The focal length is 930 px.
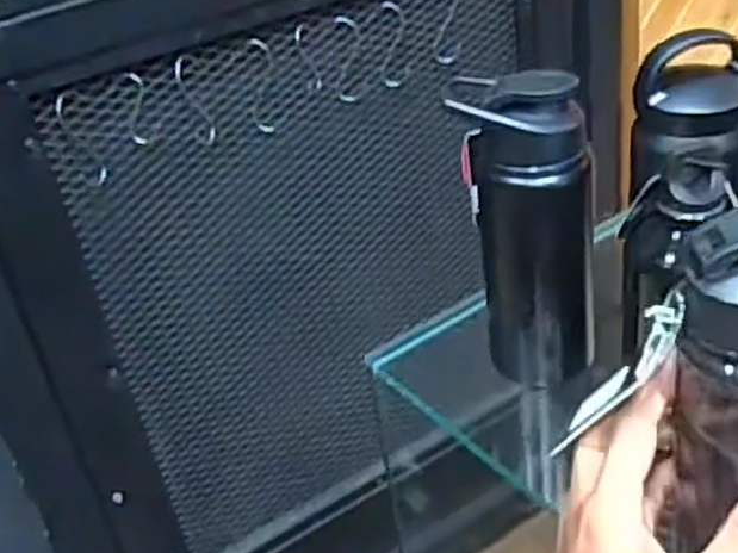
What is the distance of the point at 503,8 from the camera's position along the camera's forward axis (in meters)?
1.363

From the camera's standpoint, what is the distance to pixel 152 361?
4.231 feet

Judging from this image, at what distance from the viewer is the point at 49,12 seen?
1.028m

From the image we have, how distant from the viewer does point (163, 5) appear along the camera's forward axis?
1.084m

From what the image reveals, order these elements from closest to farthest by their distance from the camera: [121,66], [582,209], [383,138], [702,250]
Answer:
[702,250] → [582,209] → [121,66] → [383,138]

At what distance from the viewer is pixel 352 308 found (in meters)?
1.463

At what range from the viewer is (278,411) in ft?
4.806

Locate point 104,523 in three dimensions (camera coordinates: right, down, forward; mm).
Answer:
(-377, 354, 1365)

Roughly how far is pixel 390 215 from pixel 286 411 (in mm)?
350

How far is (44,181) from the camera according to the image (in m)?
1.095

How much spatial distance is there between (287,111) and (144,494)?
1.919 feet

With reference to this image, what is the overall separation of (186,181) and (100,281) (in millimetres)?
167

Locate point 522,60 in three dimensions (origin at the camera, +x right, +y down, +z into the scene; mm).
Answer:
(240, -336, 1416)

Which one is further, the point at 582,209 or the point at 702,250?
the point at 582,209

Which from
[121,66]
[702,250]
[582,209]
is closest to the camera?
[702,250]

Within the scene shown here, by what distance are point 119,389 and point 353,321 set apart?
379 millimetres

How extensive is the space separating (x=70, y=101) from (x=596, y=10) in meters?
0.841

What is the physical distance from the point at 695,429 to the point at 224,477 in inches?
44.36

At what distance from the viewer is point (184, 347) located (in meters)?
1.321

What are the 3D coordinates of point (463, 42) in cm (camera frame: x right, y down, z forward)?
(14.0, -34.6, 135.1)

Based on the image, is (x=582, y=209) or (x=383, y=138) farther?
(x=383, y=138)

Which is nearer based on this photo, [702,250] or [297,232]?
[702,250]

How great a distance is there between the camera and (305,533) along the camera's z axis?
1.580 metres
